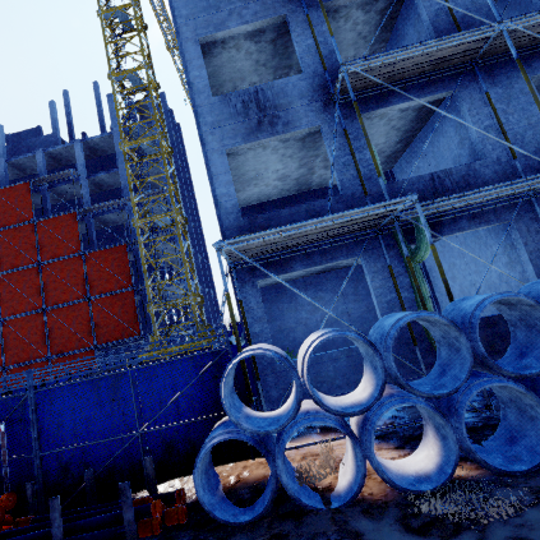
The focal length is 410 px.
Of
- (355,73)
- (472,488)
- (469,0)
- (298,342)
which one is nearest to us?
(472,488)

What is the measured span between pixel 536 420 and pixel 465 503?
178 centimetres

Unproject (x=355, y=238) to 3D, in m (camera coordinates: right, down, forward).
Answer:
(2.22, -0.92, 11.19)

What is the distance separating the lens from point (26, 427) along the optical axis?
7822mm

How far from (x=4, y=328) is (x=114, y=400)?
32162mm

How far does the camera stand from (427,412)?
22.3 ft

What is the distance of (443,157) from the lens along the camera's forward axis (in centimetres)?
1473

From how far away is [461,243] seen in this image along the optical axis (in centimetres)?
1539

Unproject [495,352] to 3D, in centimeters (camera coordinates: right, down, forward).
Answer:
(547, 194, 1106)

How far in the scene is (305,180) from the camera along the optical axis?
18.2 m

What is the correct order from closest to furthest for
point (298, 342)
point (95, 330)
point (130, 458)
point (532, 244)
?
point (130, 458) → point (532, 244) → point (298, 342) → point (95, 330)

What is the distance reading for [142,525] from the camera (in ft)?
19.9

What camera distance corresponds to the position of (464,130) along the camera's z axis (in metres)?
13.0

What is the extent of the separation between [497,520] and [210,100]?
446 inches

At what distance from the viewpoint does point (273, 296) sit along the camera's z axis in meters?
19.2

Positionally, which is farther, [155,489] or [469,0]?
[469,0]

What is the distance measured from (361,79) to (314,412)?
8892 mm

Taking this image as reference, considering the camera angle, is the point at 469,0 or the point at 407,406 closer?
the point at 407,406

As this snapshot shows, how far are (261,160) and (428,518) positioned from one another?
11.6 meters

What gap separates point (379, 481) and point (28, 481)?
6330mm

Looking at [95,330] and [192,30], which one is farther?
[95,330]

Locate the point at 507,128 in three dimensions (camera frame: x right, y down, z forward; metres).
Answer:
(6.50, -4.00, 11.73)

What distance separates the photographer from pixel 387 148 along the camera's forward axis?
16757 mm
